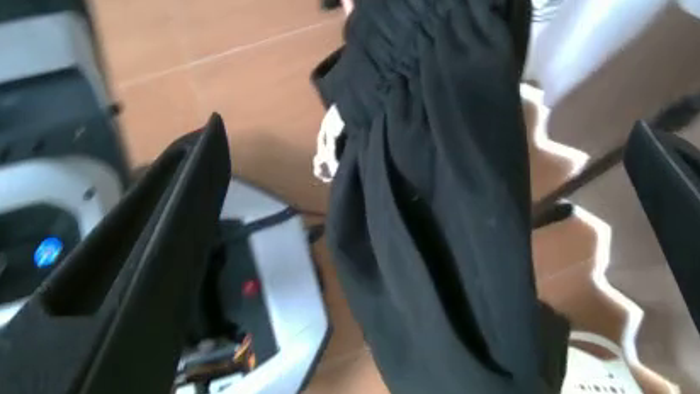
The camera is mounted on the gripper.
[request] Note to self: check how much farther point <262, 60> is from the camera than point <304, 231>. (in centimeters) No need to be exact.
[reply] 34 cm
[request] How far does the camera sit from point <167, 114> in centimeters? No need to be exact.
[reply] 137 cm
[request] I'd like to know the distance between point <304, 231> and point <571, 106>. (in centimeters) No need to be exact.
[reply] 77 cm
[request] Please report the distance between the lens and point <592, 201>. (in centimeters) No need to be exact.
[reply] 131 cm
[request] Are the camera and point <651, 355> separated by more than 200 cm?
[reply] No
